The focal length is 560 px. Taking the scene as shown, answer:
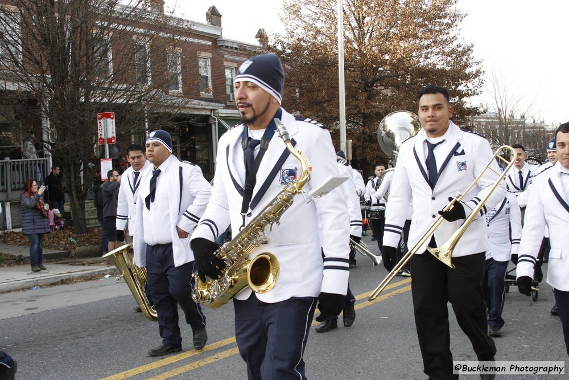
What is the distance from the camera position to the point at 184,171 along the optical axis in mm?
5754

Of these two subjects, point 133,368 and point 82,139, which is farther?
point 82,139

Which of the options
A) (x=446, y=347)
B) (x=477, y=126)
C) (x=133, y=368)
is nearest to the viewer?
(x=446, y=347)

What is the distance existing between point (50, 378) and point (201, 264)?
2.72m

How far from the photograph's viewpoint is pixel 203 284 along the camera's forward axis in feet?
11.1

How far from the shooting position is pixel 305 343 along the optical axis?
2975 mm

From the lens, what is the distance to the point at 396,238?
432 cm

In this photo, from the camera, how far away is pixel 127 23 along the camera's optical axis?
14.5 meters

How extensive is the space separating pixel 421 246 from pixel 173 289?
252cm

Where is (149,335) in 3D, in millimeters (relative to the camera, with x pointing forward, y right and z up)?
(6332, -1516, -1627)

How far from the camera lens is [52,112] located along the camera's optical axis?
45.3 feet

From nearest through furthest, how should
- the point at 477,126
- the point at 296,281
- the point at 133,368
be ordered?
the point at 296,281
the point at 133,368
the point at 477,126

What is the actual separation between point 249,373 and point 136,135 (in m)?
14.6

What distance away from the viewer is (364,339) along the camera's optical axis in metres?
5.84

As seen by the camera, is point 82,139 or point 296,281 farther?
point 82,139

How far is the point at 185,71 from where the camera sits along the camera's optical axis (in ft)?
54.3

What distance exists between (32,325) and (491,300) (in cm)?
547

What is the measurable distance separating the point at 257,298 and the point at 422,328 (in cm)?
163

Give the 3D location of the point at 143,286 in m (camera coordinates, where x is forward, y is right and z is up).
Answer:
(6.34, -1.59, -1.09)

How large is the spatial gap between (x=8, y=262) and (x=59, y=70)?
15.4 feet

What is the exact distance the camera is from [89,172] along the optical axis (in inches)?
613

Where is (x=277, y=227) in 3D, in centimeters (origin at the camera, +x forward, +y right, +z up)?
(301, -3, -20)

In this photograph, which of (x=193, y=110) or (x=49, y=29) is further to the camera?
(x=193, y=110)
